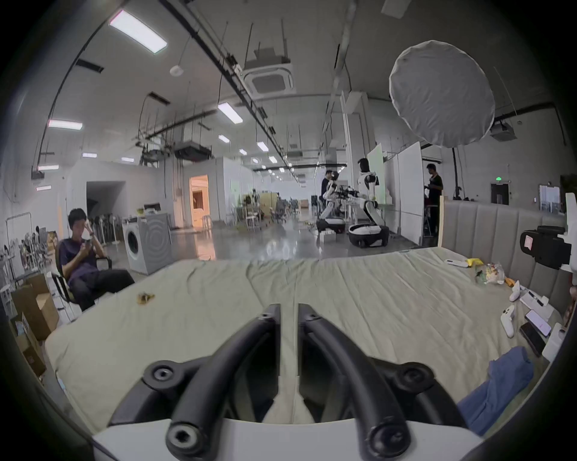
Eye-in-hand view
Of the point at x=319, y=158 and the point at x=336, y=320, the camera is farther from the point at x=319, y=158.
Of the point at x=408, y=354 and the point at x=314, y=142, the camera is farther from the point at x=314, y=142.
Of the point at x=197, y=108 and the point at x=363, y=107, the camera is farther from the point at x=363, y=107.
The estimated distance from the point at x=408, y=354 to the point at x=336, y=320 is 0.2 metres.
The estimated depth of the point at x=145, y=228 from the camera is 1.8 metres.
